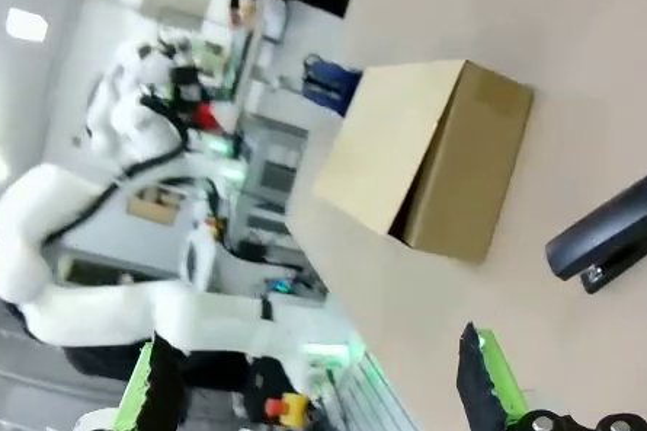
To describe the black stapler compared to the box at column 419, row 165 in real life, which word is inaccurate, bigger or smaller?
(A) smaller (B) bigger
(B)
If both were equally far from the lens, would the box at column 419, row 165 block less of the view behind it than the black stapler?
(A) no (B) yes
(A)
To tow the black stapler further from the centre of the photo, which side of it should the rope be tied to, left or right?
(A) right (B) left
(A)
